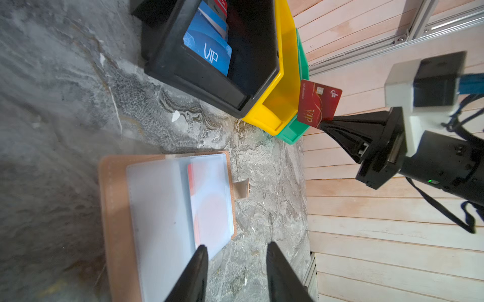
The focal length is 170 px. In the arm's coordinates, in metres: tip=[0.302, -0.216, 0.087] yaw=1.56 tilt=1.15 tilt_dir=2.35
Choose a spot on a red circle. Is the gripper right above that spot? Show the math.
Red circle: pixel (212, 206)
Going straight down, the gripper lands at: (163, 240)
Error right in the picture ≈ 0.054 m
Error up in the picture ≈ 0.021 m
Picture right, in the arm's axes = (cos(yaw), sin(yaw)) = (cos(1.56), sin(1.56)) = (0.011, 1.000)
Picture up, in the arm's axes = (-sin(yaw), cos(yaw)) = (-1.000, 0.011)
Move = error right × picture right + error up × picture up = 0.054 × (0.011, 1.000) + 0.021 × (-1.000, 0.011) = (-0.020, 0.054) m
Goal = tip + move = (0.302, -0.216) + (-0.020, 0.054) = (0.282, -0.162) m
Distance to move = √((-0.020)² + 0.054²) = 0.058 m
Lined up (within 0.02 m)? 0.058 ≥ 0.02, so no
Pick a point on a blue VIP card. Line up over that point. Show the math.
Blue VIP card: pixel (209, 52)
Going straight down, the gripper lands at: (163, 240)
Error right in the picture ≈ 0.024 m
Error up in the picture ≈ 0.168 m
Picture right, in the arm's axes = (cos(yaw), sin(yaw)) = (cos(1.56), sin(1.56)) = (0.011, 1.000)
Picture up, in the arm's axes = (-sin(yaw), cos(yaw)) = (-1.000, 0.011)
Move = error right × picture right + error up × picture up = 0.024 × (0.011, 1.000) + 0.168 × (-1.000, 0.011) = (-0.168, 0.026) m
Goal = tip + move = (0.302, -0.216) + (-0.168, 0.026) = (0.134, -0.190) m
Distance to move = √((-0.168)² + 0.026²) = 0.170 m
Lined up before moving (within 0.02 m)? 0.170 ≥ 0.02, so no
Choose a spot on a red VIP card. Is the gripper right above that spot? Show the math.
Red VIP card: pixel (318, 103)
Going straight down, the gripper lands at: (163, 240)
Error right in the picture ≈ 0.167 m
Error up in the picture ≈ 0.155 m
Picture right, in the arm's axes = (cos(yaw), sin(yaw)) = (cos(1.56), sin(1.56)) = (0.011, 1.000)
Picture up, in the arm's axes = (-sin(yaw), cos(yaw)) = (-1.000, 0.011)
Move = error right × picture right + error up × picture up = 0.167 × (0.011, 1.000) + 0.155 × (-1.000, 0.011) = (-0.153, 0.169) m
Goal = tip + move = (0.302, -0.216) + (-0.153, 0.169) = (0.149, -0.047) m
Distance to move = √((-0.153)² + 0.169²) = 0.228 m
Lined up (within 0.02 m)? 0.228 ≥ 0.02, so no
